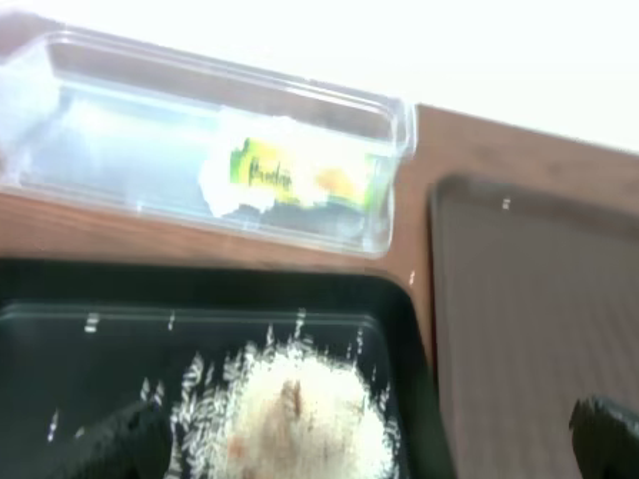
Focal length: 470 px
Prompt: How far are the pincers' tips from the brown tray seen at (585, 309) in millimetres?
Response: The brown tray seen at (585, 309) lies roughly 364 mm from the fingertips.

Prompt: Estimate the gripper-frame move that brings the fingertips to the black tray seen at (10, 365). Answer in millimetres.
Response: The TCP reaches the black tray seen at (10, 365) after a tool-frame translation of 207 mm to the left, 101 mm down and 141 mm forward.

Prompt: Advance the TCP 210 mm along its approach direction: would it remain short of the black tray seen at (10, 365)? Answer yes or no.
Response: no

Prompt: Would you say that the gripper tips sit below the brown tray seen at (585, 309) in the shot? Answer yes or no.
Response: Yes.

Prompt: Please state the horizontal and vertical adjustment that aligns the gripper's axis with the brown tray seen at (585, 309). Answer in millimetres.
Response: To center the brown tray seen at (585, 309) on the tool axis, the gripper moves 190 mm to the right and 146 mm down.

